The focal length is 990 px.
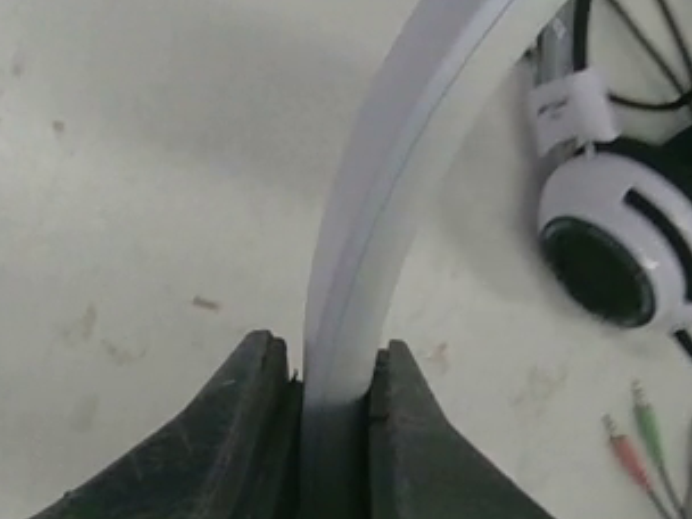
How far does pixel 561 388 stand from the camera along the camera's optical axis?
53.0 centimetres

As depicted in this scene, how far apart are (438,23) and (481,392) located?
0.409 metres

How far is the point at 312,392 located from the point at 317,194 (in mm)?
336

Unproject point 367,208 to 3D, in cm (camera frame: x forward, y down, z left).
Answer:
(11.8, -0.6, -0.3)

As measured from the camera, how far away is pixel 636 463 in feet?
1.831

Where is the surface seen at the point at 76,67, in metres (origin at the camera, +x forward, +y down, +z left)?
(0.399, -0.078, 0.109)

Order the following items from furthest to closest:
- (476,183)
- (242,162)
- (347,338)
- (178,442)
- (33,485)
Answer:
(476,183) > (242,162) > (33,485) > (347,338) > (178,442)

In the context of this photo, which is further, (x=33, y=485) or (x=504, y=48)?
(x=33, y=485)

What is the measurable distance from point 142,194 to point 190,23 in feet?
0.247

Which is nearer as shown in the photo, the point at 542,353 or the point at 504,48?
the point at 504,48

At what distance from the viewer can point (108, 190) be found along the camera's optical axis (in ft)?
1.342

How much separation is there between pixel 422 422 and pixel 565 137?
0.378 metres

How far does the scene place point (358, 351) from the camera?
4.75 inches

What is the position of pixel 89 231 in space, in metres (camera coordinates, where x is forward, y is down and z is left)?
(0.407, -0.012, 0.105)

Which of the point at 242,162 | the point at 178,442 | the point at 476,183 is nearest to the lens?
the point at 178,442

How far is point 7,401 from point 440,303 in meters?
0.207

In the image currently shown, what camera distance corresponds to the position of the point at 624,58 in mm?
528

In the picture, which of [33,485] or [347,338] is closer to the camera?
[347,338]

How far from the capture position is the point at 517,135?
50.1 centimetres

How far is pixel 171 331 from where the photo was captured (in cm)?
42.8

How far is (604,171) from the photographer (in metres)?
0.445

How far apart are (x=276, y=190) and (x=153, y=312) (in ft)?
0.253

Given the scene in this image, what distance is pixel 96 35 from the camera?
15.79 inches
